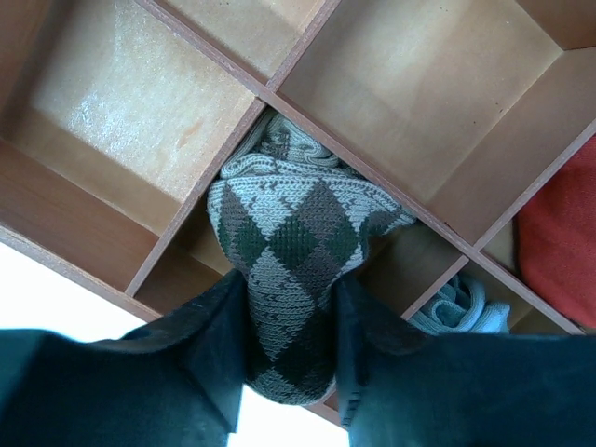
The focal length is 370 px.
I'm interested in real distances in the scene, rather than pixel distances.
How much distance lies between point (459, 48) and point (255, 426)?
0.216 meters

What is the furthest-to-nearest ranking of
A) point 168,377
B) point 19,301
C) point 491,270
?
point 19,301, point 491,270, point 168,377

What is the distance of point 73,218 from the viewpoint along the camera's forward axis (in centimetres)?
13.8

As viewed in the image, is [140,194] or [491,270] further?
[140,194]

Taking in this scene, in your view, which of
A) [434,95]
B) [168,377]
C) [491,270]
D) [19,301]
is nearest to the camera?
[168,377]

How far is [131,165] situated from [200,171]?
0.029 meters

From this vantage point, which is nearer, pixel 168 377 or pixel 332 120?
pixel 168 377

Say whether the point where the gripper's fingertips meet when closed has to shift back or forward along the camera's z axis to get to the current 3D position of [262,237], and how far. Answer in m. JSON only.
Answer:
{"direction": "back", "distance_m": 0.041}

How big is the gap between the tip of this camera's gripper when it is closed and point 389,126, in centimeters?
7.0

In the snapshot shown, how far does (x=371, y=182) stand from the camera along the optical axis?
0.113m

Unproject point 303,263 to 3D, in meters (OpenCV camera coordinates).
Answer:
(-0.001, 0.012, 0.110)

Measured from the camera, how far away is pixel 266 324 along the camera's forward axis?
116 mm

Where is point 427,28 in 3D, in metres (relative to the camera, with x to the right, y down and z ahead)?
(0.047, -0.074, 0.138)

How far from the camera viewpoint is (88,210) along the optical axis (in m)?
0.147

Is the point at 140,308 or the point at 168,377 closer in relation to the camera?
the point at 168,377

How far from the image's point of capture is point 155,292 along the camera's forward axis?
0.440 feet

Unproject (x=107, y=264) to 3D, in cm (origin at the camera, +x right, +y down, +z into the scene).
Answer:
(-7.1, 1.5, 13.0)

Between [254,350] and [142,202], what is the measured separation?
0.084m

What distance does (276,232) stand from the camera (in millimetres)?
108

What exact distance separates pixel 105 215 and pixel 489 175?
0.505 feet

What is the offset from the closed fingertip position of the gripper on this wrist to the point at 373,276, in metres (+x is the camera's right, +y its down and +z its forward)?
(0.035, 0.005, 0.011)

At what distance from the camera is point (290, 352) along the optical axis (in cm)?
11.7

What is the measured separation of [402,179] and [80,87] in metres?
0.136

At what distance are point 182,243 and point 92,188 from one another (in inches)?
1.73

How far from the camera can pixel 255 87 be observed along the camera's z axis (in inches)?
4.00

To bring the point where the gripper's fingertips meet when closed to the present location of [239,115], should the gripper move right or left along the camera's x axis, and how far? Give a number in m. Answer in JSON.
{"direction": "left", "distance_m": 0.021}

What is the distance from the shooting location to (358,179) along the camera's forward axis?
11.2 centimetres
